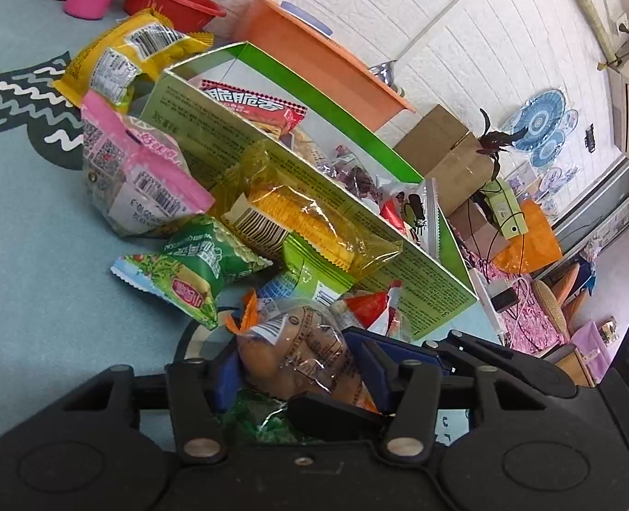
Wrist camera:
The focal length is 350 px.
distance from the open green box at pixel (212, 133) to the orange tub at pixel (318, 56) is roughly 310 millimeters
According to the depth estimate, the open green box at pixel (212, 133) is 179 millimeters from the camera.
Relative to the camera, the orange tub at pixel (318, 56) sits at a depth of 408 millimeters.
